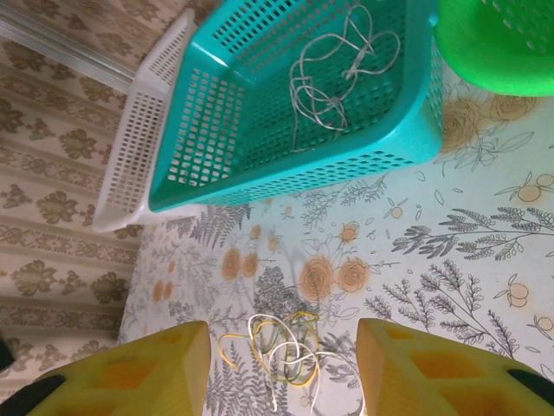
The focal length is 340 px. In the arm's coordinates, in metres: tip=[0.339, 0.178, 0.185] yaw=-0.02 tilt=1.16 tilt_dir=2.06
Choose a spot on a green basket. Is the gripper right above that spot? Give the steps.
Green basket: at (518, 41)
Going straight down, the gripper lands at: (502, 359)
Offset right in the picture ≈ 0.072 m
Offset up in the picture ≈ 0.158 m
Picture right, in the arm's axes = (cos(yaw), sin(yaw)) = (cos(-0.02), sin(-0.02)) = (1.000, -0.020)
Picture up, in the arm's axes = (-sin(yaw), cos(yaw)) = (0.020, 1.000)
Move = offset right · picture right + offset up · picture up = 0.072 · (1.000, -0.020) + 0.158 · (0.020, 1.000) = (0.075, 0.157) m
Goal = tip + move = (0.339, 0.178) + (0.075, 0.157) = (0.414, 0.335) m
Distance to move = √(0.075² + 0.157²) = 0.174 m
Lined up (within 0.02 m)? 0.174 ≥ 0.02, so no
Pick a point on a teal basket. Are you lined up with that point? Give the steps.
Teal basket: at (228, 153)
Going straight down, the gripper lands at: (502, 359)
Offset right in the picture ≈ -0.256 m
Offset up in the picture ≈ 0.276 m
Picture right, in the arm's axes = (cos(yaw), sin(yaw)) = (cos(-0.02), sin(-0.02)) = (1.000, -0.020)
Picture up, in the arm's axes = (-sin(yaw), cos(yaw)) = (0.020, 1.000)
Move = offset right · picture right + offset up · picture up = -0.256 · (1.000, -0.020) + 0.276 · (0.020, 1.000) = (-0.250, 0.281) m
Goal = tip + move = (0.339, 0.178) + (-0.250, 0.281) = (0.089, 0.459) m
Distance to move = √((-0.250)² + 0.281²) = 0.376 m
Lined up (within 0.02 m)? 0.376 ≥ 0.02, so no
